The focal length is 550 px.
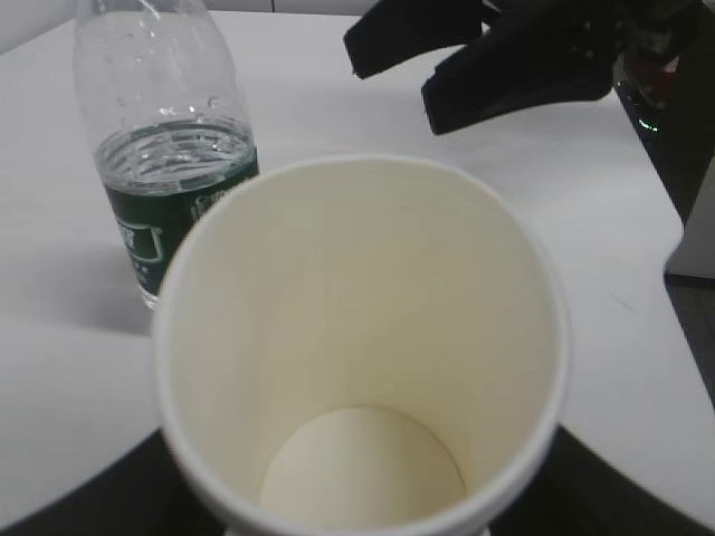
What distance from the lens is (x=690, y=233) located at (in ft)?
4.259

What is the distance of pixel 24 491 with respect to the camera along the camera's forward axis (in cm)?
19.4

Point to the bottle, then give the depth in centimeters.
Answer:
(163, 135), 20.3 centimeters

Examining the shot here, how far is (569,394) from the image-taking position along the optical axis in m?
0.226

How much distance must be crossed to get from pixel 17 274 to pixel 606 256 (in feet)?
1.023

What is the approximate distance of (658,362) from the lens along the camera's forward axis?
237mm

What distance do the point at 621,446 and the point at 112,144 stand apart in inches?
8.61

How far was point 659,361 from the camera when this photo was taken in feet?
0.780

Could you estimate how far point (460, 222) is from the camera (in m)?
0.107

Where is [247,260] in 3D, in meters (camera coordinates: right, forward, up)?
(-0.021, 0.106, -0.002)

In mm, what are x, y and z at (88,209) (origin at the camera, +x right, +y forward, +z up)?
(-165, 339, 25)

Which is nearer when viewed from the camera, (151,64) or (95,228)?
(151,64)

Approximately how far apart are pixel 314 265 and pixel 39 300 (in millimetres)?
215

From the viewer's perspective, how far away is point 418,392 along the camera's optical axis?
0.486ft

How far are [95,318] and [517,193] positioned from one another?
25.1cm

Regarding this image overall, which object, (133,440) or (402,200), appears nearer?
(402,200)

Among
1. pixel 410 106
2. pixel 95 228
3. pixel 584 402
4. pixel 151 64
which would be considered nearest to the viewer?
pixel 151 64

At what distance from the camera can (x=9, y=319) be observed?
0.263 metres

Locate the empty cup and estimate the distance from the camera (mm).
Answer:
[363,346], 142 mm
